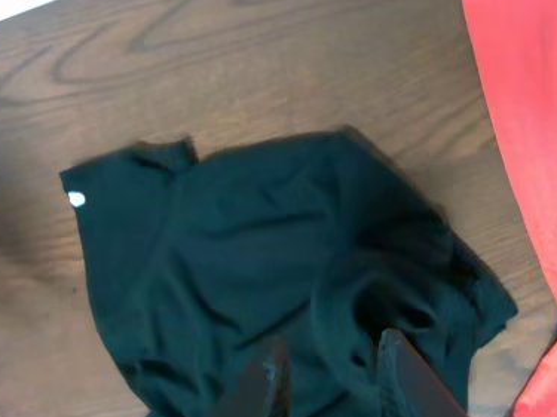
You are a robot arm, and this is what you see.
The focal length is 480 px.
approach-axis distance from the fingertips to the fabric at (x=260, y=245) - 35 cm
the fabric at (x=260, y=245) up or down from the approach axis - down
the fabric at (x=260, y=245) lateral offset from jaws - 7 cm to the left
